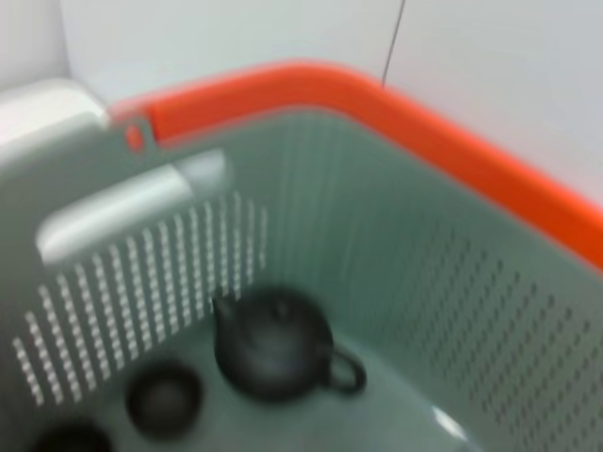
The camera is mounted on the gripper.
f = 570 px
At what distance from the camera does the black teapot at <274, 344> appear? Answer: 36.8 cm.
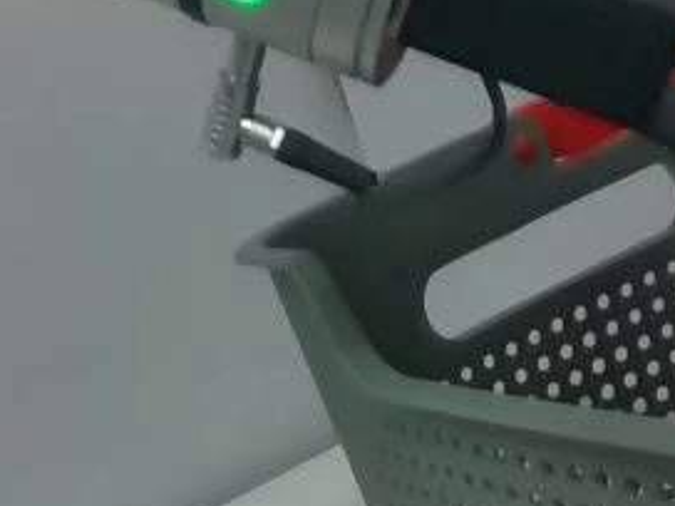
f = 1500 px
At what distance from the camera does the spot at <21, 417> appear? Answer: 83.4 cm.
